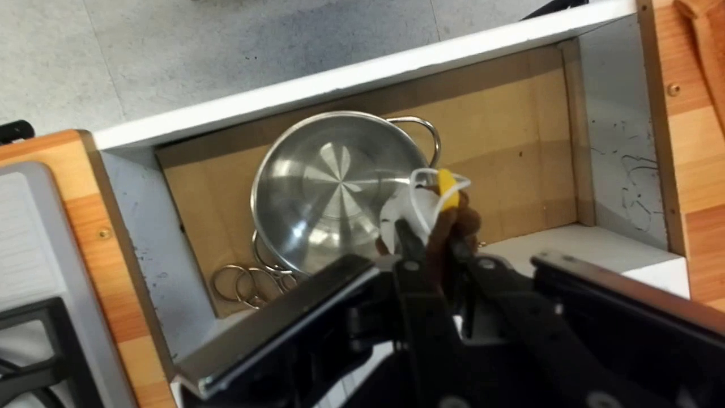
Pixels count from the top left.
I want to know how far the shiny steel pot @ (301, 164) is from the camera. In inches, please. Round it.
about 11 inches

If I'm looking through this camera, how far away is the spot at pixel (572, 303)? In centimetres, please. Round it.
about 10 centimetres

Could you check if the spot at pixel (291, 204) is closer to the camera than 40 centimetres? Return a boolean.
true

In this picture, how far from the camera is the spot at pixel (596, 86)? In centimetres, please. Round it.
about 29 centimetres

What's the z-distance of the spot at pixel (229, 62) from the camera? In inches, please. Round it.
about 30 inches

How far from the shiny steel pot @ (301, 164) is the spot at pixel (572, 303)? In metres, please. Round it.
about 0.21 metres

